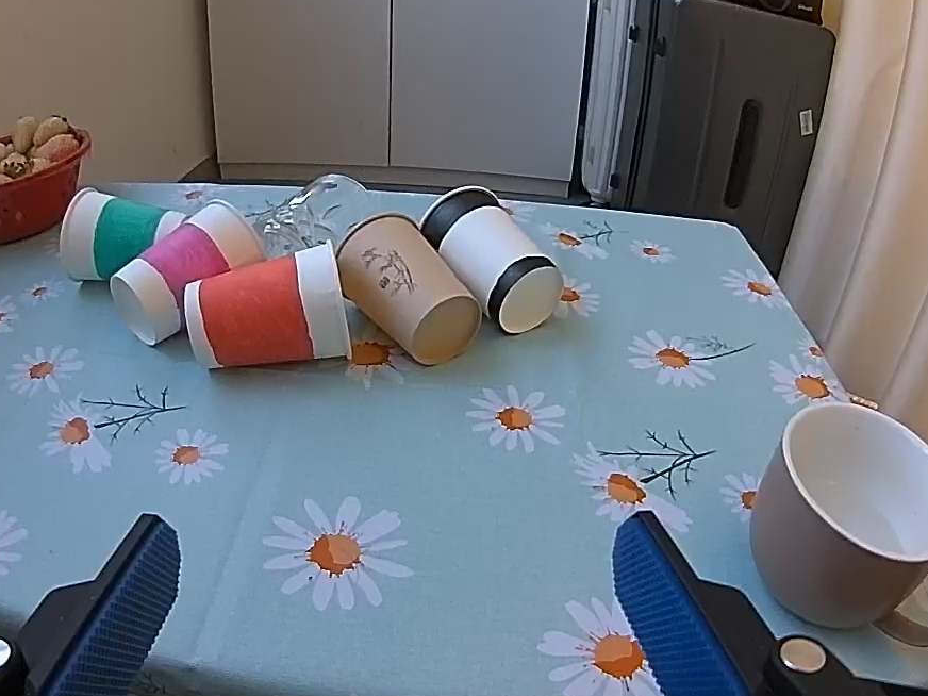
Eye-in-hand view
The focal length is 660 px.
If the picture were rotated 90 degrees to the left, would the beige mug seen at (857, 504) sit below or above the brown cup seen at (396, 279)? Above
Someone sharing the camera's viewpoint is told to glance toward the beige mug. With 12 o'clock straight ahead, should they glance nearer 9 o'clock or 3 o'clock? 3 o'clock
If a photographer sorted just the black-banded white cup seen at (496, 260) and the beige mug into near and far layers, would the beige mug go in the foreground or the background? The foreground
